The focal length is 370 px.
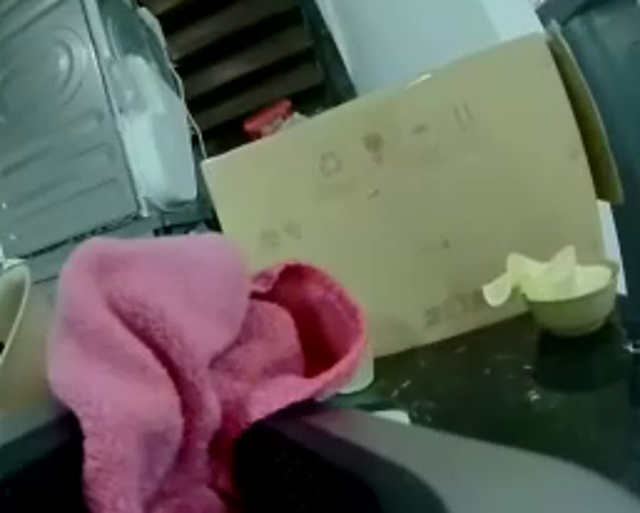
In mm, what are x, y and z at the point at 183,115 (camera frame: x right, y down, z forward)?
(-396, -426, 1027)

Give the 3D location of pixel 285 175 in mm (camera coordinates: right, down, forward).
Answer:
(-42, -105, 486)

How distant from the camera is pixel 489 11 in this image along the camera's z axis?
2.093 ft

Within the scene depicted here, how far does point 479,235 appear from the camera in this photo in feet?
1.674

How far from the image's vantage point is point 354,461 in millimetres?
74

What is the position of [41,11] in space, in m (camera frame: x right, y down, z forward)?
(-0.694, -0.654, 0.669)

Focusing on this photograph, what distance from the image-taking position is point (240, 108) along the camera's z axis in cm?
212.4

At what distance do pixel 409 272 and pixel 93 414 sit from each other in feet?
1.558

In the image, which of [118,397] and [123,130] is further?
[123,130]

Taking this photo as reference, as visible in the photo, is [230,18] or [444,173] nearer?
[444,173]

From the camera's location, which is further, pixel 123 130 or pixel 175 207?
pixel 175 207

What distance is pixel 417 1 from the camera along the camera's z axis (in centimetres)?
87.5

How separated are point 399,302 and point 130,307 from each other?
467mm

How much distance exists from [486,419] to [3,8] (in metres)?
1.352

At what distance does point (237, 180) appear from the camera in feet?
1.599

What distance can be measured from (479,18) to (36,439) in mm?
875

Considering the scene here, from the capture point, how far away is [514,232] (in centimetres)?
51.1

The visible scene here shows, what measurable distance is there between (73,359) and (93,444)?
0.020 meters

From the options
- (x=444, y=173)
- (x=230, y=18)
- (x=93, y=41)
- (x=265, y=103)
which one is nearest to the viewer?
(x=444, y=173)

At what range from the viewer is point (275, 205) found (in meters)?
0.495

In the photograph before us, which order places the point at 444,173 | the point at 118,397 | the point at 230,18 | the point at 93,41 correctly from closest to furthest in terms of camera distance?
the point at 118,397, the point at 444,173, the point at 93,41, the point at 230,18

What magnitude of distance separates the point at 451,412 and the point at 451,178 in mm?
278

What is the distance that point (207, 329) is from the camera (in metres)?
0.094
